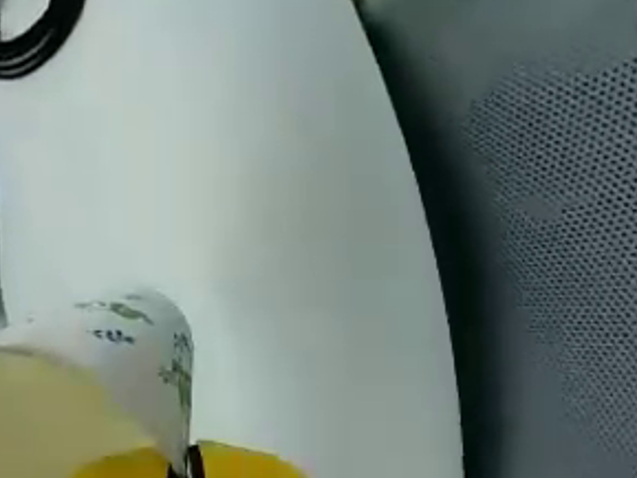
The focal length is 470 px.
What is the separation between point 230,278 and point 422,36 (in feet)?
0.551

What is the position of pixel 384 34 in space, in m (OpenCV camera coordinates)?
(0.044, -0.117, 0.251)

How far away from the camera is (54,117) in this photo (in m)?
0.260

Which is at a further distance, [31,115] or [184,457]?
[31,115]

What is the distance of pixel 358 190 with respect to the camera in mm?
254

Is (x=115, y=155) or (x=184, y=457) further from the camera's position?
(x=115, y=155)

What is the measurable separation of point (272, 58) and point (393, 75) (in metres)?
0.073

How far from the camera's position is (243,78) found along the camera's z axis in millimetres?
256

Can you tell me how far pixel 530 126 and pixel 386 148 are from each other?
0.302 ft

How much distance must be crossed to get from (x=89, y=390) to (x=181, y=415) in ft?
0.104

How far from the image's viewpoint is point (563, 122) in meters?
0.159

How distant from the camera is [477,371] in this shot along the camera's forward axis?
0.265 metres

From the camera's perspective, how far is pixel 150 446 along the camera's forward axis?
0.084m

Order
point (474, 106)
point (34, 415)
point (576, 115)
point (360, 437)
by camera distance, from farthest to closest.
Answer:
1. point (360, 437)
2. point (474, 106)
3. point (576, 115)
4. point (34, 415)

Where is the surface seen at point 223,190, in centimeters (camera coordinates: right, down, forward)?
(-5.3, -2.7, 25.6)

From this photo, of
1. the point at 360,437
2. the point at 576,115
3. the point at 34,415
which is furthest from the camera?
the point at 360,437

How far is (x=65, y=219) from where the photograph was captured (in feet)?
0.852

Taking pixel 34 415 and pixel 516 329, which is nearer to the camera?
pixel 34 415

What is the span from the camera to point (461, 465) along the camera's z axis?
0.823 ft

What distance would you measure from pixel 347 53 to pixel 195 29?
0.094 m

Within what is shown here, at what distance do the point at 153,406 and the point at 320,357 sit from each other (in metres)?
0.168

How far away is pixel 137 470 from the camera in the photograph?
0.080 metres

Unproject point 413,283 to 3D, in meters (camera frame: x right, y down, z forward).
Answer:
(0.053, 0.024, 0.252)
